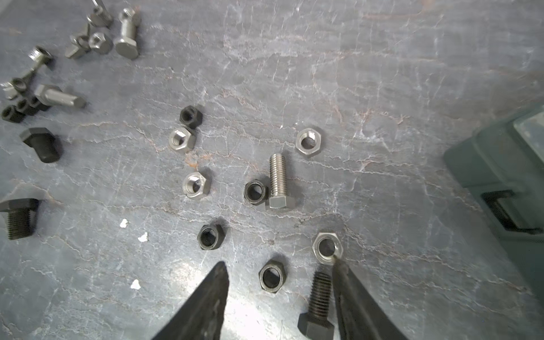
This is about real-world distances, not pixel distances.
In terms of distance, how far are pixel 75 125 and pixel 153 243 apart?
192mm

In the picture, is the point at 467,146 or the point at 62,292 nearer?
the point at 467,146

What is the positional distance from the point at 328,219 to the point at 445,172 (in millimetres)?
107

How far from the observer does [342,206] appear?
174 mm

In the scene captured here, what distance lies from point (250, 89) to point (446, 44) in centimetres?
20.7

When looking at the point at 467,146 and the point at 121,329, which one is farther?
the point at 121,329

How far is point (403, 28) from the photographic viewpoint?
20.7 centimetres

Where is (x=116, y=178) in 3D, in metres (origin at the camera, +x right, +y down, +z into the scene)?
(-0.187, 0.017, 0.221)

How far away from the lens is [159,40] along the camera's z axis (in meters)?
0.262

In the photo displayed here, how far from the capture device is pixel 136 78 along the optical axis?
0.252 m

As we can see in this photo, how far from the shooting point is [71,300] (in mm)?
195

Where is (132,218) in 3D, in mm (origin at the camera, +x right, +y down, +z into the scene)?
(-158, 56, 206)

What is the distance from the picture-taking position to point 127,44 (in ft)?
0.806

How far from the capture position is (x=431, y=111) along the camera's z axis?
181 mm

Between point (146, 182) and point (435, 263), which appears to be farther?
point (146, 182)

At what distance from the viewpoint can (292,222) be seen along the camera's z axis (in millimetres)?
178

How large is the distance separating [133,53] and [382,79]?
1.020ft

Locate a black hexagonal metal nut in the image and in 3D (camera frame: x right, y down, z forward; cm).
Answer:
(272, 276), at (-0.6, 9.3, 16.9)
